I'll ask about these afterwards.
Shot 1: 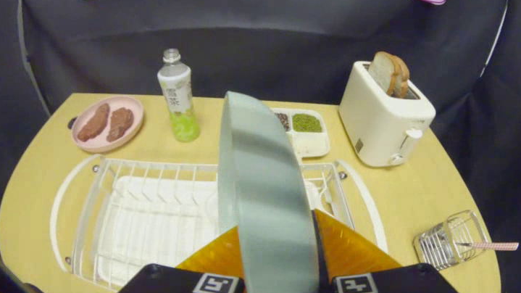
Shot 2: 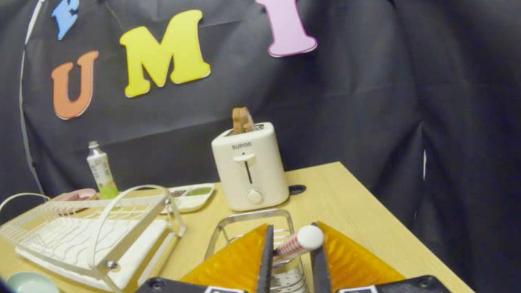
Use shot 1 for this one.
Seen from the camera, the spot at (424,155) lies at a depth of 487 mm.
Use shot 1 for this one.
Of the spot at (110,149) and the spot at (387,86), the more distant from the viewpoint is the spot at (110,149).
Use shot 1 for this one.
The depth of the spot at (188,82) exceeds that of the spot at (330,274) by 334 mm.
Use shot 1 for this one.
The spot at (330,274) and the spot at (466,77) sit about 984 mm from each other.
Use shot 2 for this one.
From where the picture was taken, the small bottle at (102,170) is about 535 mm away.
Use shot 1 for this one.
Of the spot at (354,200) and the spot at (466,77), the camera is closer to the spot at (354,200).
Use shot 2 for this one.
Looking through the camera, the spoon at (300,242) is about 106 mm away.
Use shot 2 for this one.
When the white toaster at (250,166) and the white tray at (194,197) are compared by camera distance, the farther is the white tray.
